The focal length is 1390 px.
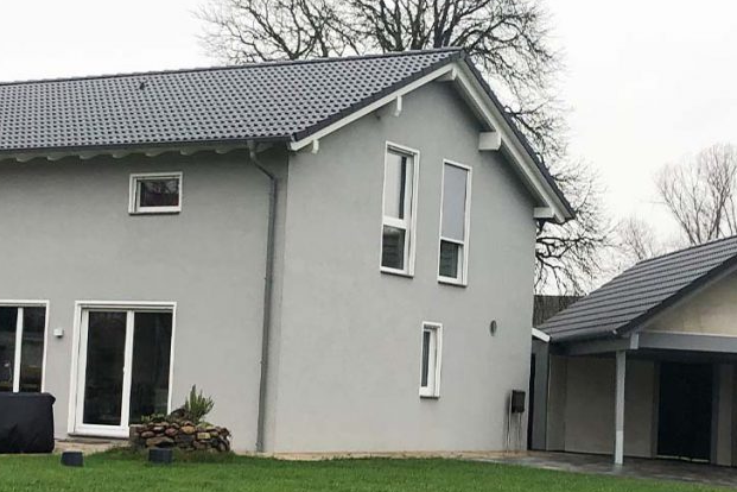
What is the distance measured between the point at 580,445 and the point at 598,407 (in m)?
0.81

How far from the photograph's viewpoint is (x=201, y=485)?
15.0 meters

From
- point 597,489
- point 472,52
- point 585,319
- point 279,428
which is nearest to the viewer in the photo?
point 597,489

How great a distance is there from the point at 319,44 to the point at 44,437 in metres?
25.6

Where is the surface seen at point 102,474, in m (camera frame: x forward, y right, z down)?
(15.57, -3.00, 2.58)

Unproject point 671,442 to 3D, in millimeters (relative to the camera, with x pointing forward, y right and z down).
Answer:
(27254, 5939, 3855)

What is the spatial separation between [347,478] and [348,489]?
128cm

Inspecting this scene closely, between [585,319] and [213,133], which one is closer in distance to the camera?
[213,133]

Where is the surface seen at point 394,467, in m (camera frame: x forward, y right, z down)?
(18.73, 0.35, 2.99)

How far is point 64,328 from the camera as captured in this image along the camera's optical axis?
857 inches

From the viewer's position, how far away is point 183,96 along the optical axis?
76.8 ft

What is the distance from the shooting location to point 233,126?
68.3 ft

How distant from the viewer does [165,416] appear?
737 inches

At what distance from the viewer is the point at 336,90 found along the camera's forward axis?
2215 centimetres

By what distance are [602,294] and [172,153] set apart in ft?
30.4

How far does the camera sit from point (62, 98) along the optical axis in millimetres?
25118

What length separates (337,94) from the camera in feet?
71.8

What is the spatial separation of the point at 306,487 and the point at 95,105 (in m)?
10.9

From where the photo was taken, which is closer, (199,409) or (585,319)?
(199,409)

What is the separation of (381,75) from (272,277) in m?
4.33

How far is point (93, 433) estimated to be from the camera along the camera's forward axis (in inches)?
847

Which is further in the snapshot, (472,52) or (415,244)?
(472,52)

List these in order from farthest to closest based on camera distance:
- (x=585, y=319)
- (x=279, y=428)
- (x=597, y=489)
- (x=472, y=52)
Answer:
(x=472, y=52) → (x=585, y=319) → (x=279, y=428) → (x=597, y=489)
